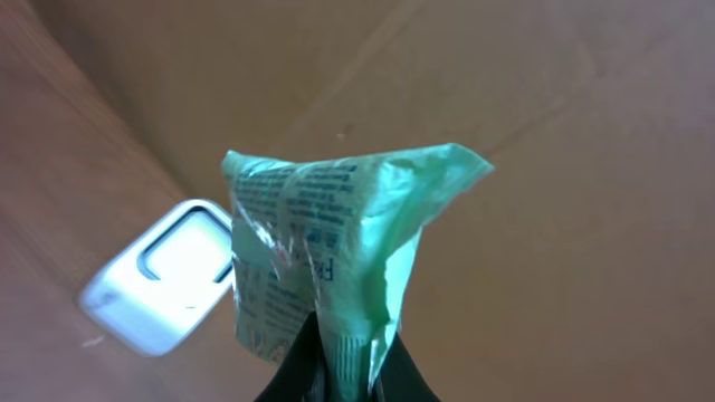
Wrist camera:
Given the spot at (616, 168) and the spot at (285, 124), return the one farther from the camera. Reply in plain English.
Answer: Between the spot at (616, 168) and the spot at (285, 124), the more distant from the lens is the spot at (285, 124).
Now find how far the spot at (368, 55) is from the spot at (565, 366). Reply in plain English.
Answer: The distance separating the spot at (565, 366) and the spot at (368, 55) is roughly 341 millimetres.
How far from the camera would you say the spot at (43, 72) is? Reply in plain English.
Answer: Seen from the camera, the spot at (43, 72) lies at a depth of 424 millimetres.
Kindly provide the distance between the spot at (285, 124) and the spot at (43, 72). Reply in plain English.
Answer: A straight line from the spot at (285, 124) to the spot at (43, 72) would be 308 millimetres long.
